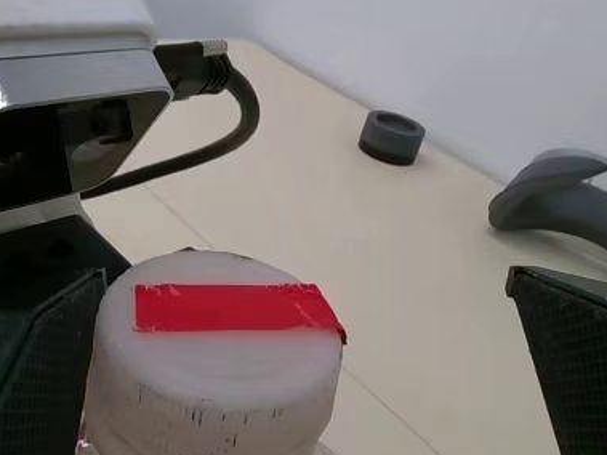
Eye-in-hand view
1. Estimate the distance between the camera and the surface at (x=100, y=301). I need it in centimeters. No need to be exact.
~10 cm
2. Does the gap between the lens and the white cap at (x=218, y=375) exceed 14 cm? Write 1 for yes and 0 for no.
0
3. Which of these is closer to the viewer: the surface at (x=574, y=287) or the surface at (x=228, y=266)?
the surface at (x=574, y=287)
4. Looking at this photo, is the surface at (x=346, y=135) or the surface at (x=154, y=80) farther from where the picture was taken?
the surface at (x=346, y=135)
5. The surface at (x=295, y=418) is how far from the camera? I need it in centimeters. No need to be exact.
~9 cm
